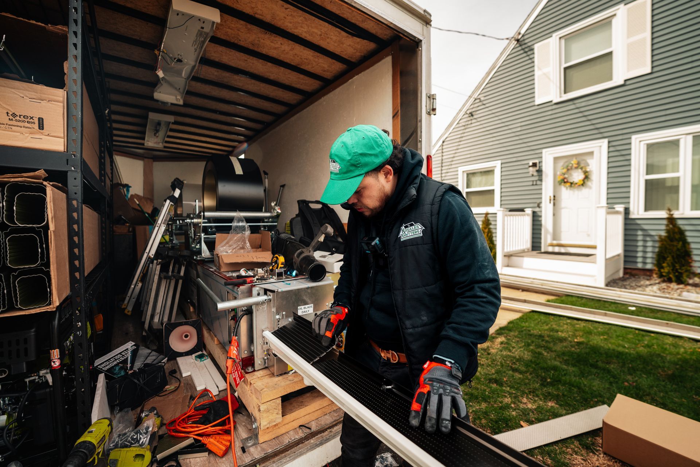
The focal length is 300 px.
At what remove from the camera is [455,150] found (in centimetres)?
1021

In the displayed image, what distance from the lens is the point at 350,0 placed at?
7.18 ft

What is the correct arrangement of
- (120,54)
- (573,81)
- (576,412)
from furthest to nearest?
(573,81) → (120,54) → (576,412)

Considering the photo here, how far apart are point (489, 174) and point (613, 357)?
7.00 metres

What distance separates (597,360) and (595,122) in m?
6.53

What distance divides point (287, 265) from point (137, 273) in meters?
2.51

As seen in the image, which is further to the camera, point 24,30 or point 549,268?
point 549,268

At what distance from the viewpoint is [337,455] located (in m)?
2.09

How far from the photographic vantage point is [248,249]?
3.17m

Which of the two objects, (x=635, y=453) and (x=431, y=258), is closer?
(x=431, y=258)

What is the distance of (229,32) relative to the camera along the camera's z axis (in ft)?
9.87

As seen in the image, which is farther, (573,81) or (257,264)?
(573,81)

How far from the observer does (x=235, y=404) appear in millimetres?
2365

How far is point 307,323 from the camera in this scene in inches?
79.1

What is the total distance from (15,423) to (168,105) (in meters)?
4.29

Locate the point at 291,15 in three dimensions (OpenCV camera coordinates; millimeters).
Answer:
(-543, -2014, 2756)

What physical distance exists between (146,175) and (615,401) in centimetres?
966

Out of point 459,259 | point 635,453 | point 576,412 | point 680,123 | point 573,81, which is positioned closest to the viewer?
point 459,259

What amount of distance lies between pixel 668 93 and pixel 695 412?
281 inches

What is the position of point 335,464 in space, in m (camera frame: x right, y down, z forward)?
(-0.10, 1.58, 2.05)

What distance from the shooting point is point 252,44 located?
321 cm

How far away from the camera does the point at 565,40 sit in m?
7.84

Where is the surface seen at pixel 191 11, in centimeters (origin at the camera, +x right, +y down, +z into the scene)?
(-131, -185, 248)
